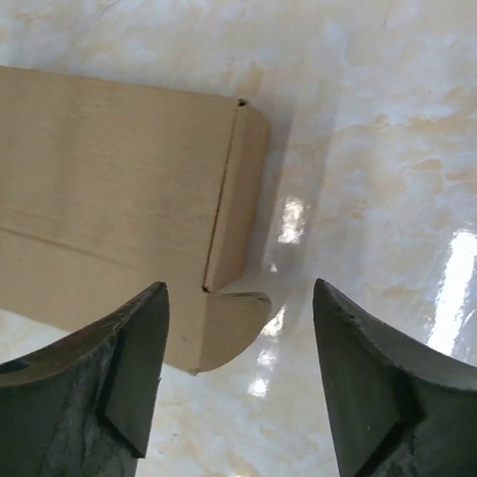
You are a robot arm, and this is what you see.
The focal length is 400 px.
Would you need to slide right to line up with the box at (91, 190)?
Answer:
nope
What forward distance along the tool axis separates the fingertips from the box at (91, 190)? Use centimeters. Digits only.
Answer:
7.2
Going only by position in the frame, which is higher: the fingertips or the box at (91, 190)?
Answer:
the box at (91, 190)
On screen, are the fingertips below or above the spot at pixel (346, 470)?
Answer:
above
